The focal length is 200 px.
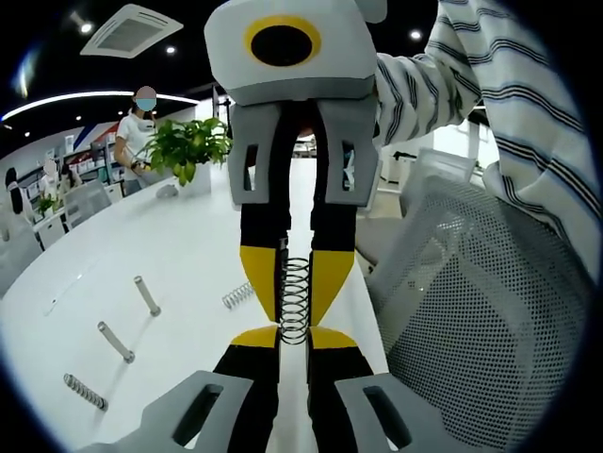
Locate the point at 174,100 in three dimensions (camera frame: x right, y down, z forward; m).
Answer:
(-3.529, -3.923, 3.996)

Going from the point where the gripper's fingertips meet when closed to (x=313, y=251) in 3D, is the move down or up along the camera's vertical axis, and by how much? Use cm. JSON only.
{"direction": "up", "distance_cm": 5.1}

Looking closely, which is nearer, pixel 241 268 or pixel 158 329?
pixel 158 329

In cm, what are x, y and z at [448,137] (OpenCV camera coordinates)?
(312.1, -202.1, 284.0)

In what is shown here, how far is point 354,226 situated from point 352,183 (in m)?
0.021

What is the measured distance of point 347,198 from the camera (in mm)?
93

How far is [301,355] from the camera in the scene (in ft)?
0.557

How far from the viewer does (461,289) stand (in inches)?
5.65

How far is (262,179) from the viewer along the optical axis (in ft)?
0.328

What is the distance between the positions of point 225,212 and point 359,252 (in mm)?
649

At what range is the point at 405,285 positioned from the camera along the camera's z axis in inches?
8.60

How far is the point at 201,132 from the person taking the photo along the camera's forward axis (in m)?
0.591

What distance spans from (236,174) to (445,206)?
21.6cm

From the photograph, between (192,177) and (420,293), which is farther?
(192,177)

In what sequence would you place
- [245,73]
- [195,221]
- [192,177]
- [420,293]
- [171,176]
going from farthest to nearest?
[171,176], [192,177], [195,221], [420,293], [245,73]

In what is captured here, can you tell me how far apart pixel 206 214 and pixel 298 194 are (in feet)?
0.992

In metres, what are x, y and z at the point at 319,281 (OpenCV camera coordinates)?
(0.012, 0.023, 0.097)

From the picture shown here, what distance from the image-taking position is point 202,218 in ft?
1.636

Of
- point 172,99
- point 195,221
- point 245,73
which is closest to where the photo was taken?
point 245,73

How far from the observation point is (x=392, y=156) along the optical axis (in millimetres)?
3749

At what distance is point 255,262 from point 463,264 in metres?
0.199

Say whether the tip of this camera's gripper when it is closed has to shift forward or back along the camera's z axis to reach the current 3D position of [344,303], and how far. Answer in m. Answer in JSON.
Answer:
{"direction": "forward", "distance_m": 0.116}

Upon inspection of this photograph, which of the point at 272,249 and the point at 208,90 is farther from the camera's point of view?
the point at 208,90

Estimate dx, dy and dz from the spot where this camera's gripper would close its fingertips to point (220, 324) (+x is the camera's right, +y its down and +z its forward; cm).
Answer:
(-9.0, 4.3, 8.6)

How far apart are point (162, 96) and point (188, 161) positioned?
5538mm

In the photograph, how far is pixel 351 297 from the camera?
239 millimetres

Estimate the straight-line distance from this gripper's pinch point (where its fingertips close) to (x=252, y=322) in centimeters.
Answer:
11.2
